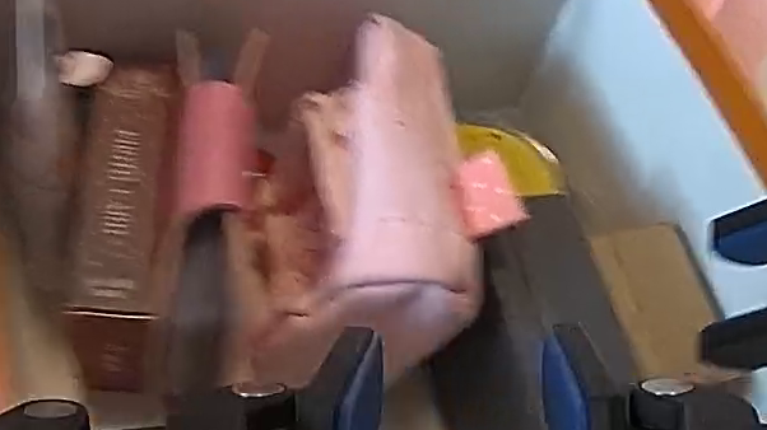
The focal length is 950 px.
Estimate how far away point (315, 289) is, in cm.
24.6
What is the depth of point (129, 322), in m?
0.239
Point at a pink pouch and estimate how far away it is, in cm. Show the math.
Pixel: (356, 218)
Opposite edges: (262, 199), (460, 205)
Size in the image = sqrt((460 - 262)^2 + (205 - 199)^2) = 198 px
Real size ≈ 5.6 cm
Distance = focal length * real size / size in the image = 950 * 5.6 / 198 = 26.9 cm
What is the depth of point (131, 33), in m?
0.283
